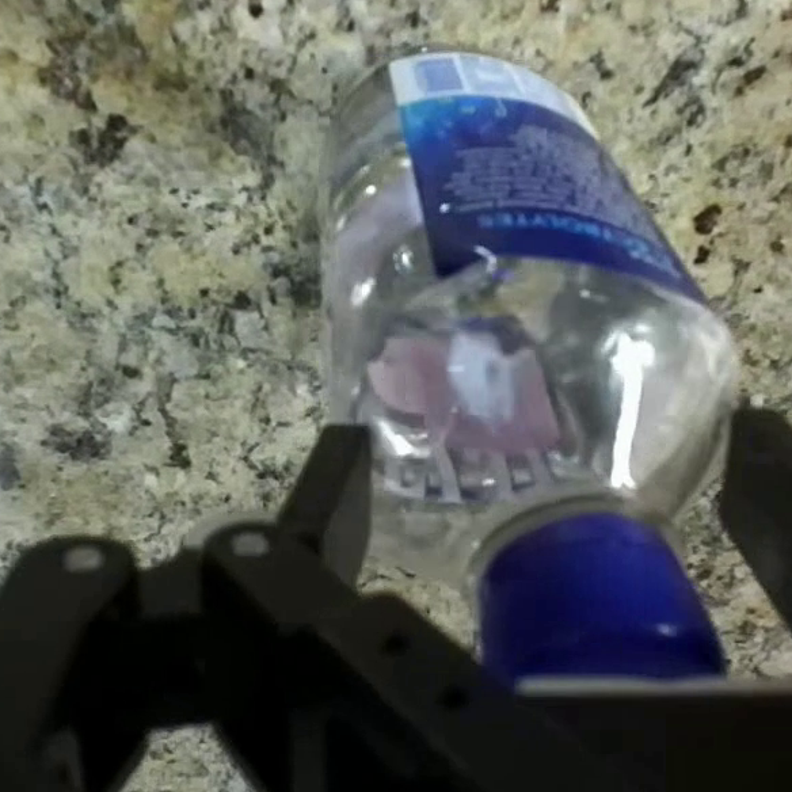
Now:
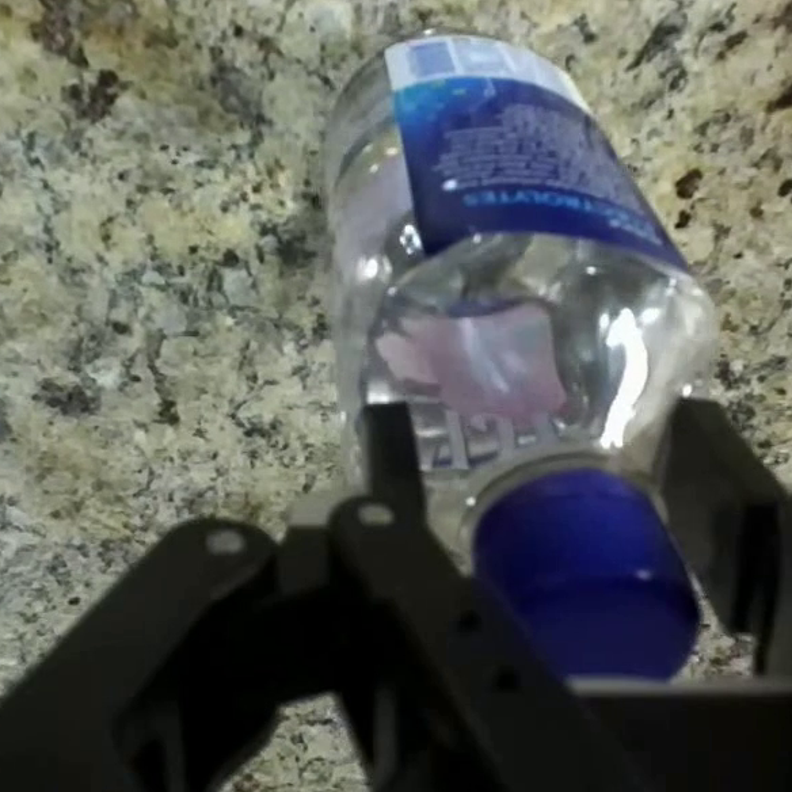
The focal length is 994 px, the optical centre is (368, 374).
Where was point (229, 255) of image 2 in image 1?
[241, 298]
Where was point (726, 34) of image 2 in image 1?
[744, 69]
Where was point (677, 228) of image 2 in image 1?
[696, 263]
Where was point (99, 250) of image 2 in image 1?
[109, 294]
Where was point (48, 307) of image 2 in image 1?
[57, 352]
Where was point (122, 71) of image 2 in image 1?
[131, 115]
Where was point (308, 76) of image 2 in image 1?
[319, 117]
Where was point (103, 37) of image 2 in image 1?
[112, 81]
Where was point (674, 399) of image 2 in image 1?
moved
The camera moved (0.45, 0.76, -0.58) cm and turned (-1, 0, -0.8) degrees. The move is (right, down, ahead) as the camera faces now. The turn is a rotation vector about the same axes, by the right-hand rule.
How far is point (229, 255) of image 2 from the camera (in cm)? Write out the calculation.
In image 1: (241, 298)
Lens distortion: small
With the camera's turn undone = (241, 298) rotated by (1, 0, 0.8) degrees = (242, 279)
Parallax in y = 279 − 255 = 24 px
Pixels from centre = 279 − 374 = -95 px
Depth = (focal length × move down − pixels from centre × move ahead) ÷ parallax = (994 × 0.76 − (-95) × (-0.58)) ÷ 24 = (755.44 − 55.1) ÷ 24 = 700.34 ÷ 24 = 29.2 cm
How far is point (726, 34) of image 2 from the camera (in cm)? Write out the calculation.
In image 1: (744, 69)
Lens distortion: small
With the camera's turn undone = (744, 69) rotated by (1, 0, 0.8) degrees = (750, 55)
Parallax in x = 750 − 726 = 24 px
Pixels from centre = 750 − 368 = 382 px
Depth = (focal length × move right − pixels from centre × move ahead) ÷ parallax = (994 × 0.45 − 382 × (-0.58)) ÷ 24 = (447.3 − (-221.56)) ÷ 24 = 668.86 ÷ 24 = 27.9 cm
